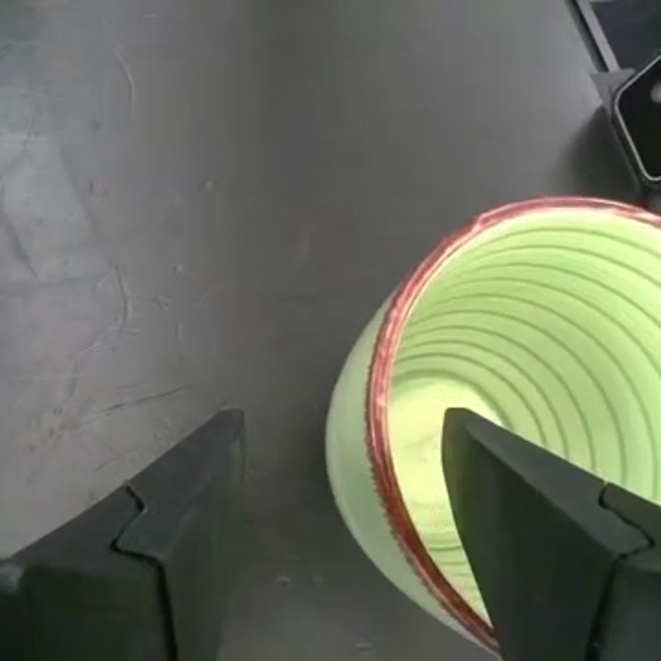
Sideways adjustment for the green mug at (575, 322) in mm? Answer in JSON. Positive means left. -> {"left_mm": -62}
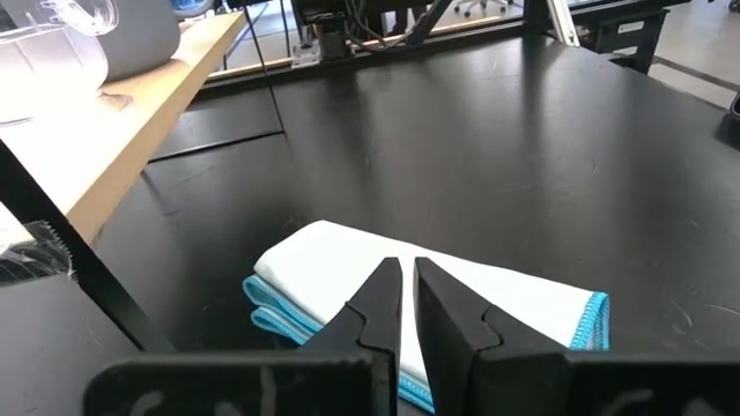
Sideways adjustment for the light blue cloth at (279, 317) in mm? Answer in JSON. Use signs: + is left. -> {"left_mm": 69}
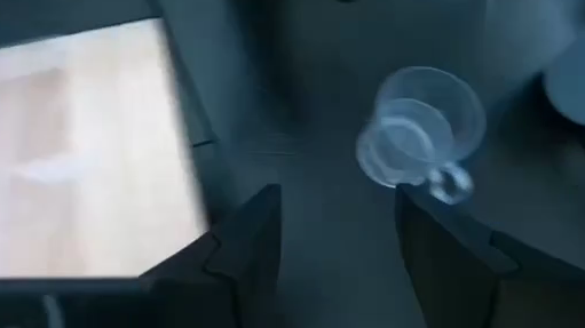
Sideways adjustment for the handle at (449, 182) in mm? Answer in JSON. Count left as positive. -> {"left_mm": -115}
